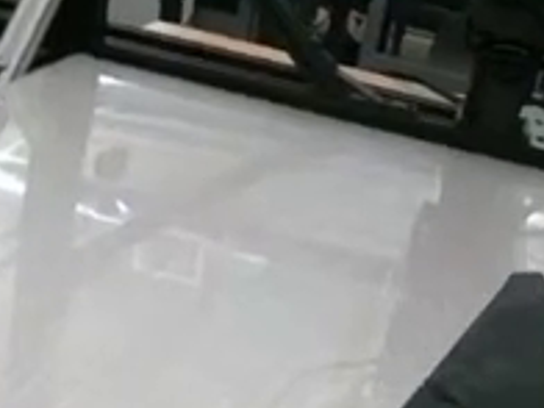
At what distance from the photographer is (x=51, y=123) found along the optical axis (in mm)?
639

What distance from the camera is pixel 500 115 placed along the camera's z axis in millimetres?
725

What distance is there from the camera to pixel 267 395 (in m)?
0.40

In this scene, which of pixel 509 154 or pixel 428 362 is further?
pixel 509 154

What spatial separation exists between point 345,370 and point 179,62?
1.376 feet

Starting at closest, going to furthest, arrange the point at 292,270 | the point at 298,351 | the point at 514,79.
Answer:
the point at 298,351 → the point at 292,270 → the point at 514,79

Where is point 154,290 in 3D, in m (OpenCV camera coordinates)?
(-0.054, 0.042, 0.464)

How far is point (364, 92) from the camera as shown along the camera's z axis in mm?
747

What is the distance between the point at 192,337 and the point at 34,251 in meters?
0.10

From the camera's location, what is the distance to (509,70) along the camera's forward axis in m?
0.71

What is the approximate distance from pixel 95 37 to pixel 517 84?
14.02 inches

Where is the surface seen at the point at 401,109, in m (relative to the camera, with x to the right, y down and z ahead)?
(0.109, -0.079, 0.742)

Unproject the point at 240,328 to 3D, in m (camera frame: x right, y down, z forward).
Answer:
(-0.012, 0.059, 0.443)

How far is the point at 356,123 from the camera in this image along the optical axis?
0.75 m

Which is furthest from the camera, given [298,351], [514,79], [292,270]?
[514,79]

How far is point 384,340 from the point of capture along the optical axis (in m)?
0.45

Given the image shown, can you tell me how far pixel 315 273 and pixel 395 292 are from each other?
0.04 m

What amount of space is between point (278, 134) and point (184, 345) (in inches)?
11.64

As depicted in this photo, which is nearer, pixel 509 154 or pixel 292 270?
pixel 292 270

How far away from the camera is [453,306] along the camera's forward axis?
49.2cm

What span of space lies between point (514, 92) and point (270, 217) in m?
0.27

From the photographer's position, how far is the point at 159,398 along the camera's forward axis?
0.39m
